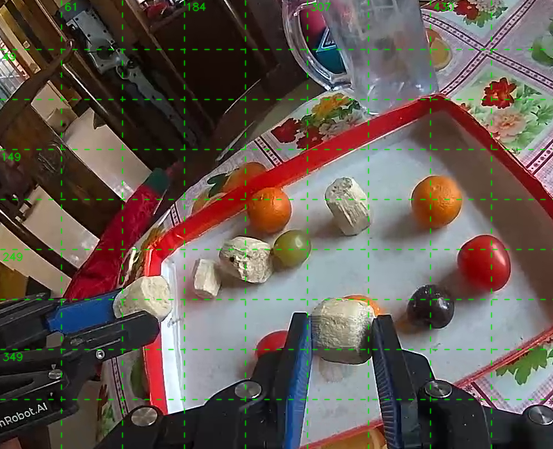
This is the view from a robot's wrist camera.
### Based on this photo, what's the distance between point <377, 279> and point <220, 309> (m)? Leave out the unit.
0.125

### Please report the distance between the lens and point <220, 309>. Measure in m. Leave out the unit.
0.267

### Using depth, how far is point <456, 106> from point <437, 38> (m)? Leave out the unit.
0.133

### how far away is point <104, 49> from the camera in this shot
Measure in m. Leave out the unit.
1.021

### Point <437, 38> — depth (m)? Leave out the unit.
0.303

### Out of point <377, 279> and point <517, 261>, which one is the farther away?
point <377, 279>

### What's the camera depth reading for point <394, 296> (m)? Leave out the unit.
0.208

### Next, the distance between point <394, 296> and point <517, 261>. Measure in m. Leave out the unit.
0.085

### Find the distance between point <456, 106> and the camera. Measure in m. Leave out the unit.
0.233

